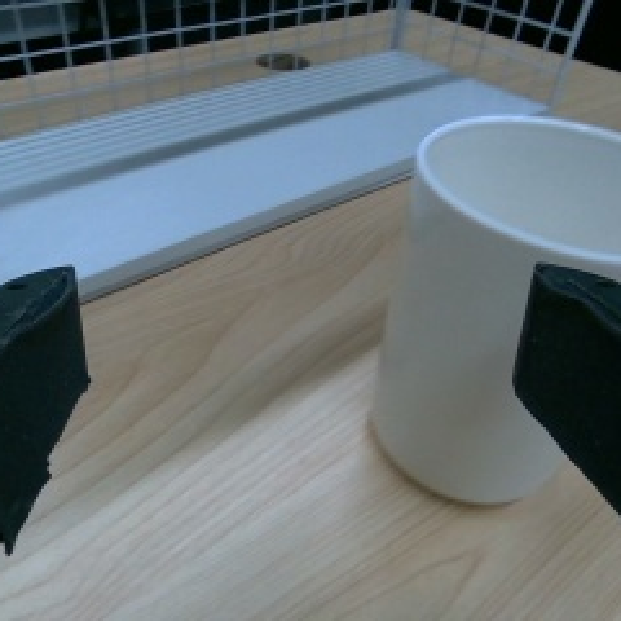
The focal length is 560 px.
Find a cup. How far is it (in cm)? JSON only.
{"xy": [539, 187], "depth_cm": 18.1}
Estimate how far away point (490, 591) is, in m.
0.17
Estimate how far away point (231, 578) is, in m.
0.17
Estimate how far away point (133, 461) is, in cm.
19.3
